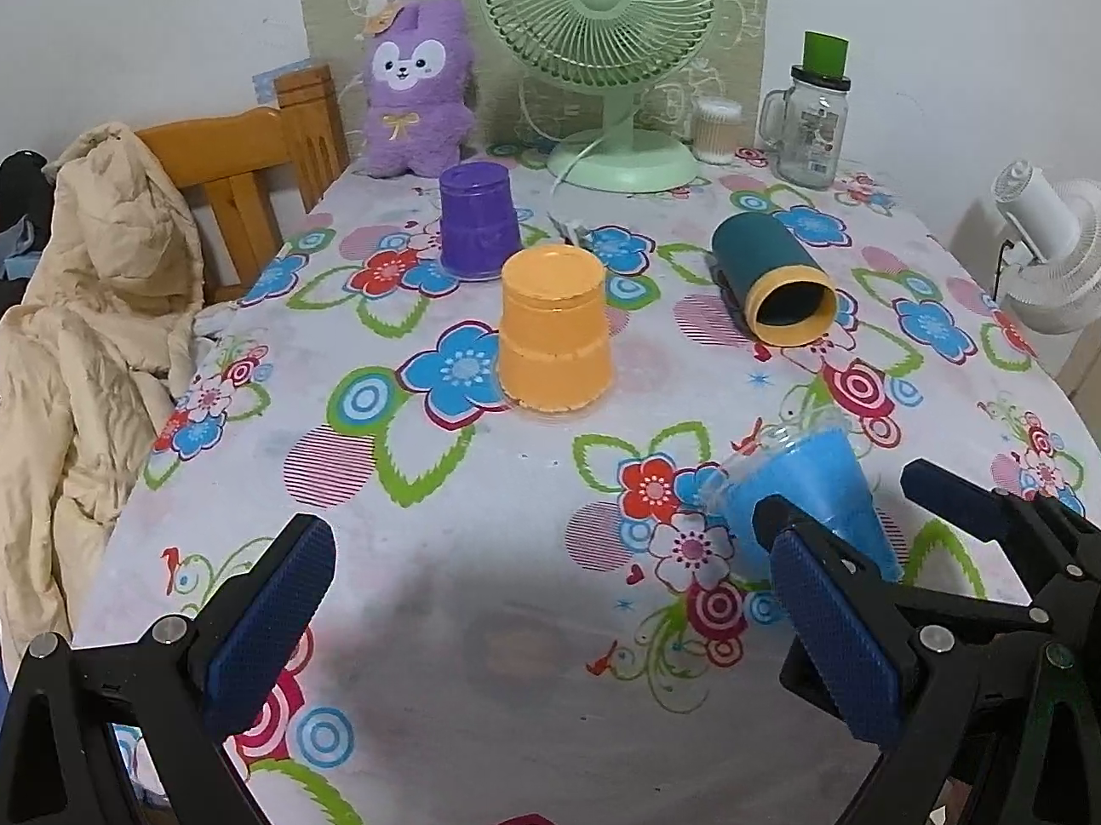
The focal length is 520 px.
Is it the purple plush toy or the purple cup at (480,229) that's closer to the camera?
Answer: The purple cup
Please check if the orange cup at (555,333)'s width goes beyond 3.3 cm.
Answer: Yes
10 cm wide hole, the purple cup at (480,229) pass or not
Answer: Yes
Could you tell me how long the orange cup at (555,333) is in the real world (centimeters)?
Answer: 9.2 cm
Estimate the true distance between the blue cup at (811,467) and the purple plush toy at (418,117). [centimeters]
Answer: 53.6 cm
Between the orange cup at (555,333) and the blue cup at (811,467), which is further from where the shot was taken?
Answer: The orange cup
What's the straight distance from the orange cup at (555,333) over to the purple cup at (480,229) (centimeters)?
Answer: 15.2 cm
